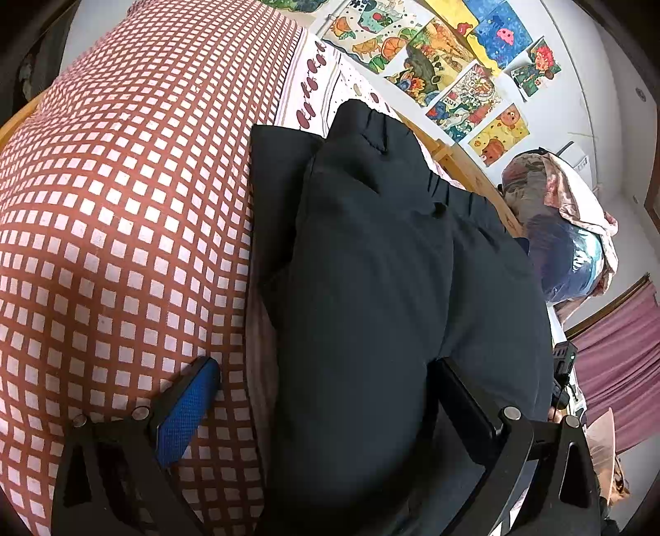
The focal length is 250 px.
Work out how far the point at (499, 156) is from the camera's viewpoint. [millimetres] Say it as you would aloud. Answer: one thousand three millimetres
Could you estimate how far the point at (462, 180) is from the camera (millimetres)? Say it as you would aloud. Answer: eight hundred fifty-six millimetres
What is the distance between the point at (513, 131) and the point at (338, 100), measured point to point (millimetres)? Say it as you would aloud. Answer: one thousand two hundred sixty millimetres
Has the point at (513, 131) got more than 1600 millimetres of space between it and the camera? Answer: no
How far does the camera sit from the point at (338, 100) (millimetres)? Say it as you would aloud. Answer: two hundred thirty-six millimetres
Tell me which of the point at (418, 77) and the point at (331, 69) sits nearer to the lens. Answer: the point at (331, 69)
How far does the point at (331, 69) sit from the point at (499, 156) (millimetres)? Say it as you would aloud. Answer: one thousand two hundred eighty-nine millimetres
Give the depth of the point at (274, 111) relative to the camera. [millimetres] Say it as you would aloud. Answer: one hundred fifty-nine millimetres
